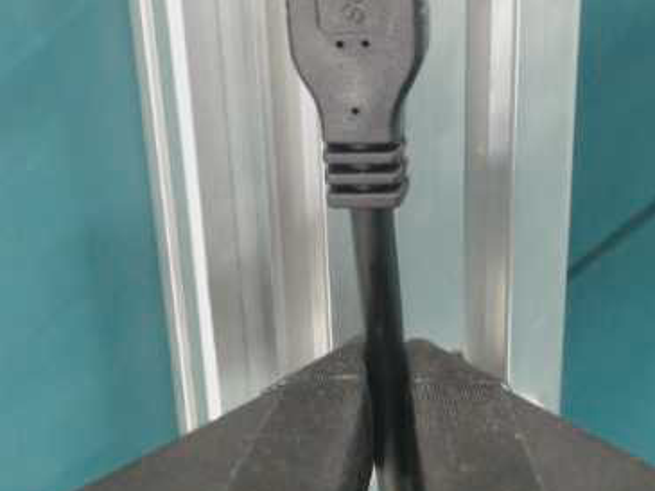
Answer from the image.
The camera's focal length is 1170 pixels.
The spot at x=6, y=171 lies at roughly 17.7 cm from the camera.
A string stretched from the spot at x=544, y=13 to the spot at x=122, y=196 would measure 7.0 cm.
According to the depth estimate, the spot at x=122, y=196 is 18.5 cm from the camera.
